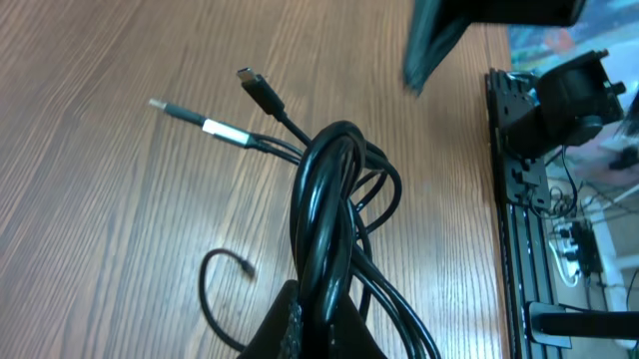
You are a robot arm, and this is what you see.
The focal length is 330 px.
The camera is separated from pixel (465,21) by 183 mm.
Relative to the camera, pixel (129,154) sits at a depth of 394 mm.
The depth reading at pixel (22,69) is 410 mm.
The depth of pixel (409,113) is 502 mm.
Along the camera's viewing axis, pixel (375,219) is 421 mm out.
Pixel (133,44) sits 456 mm from the camera.
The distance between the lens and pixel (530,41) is 958 mm.
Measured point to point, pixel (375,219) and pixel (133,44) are 418 mm apart.
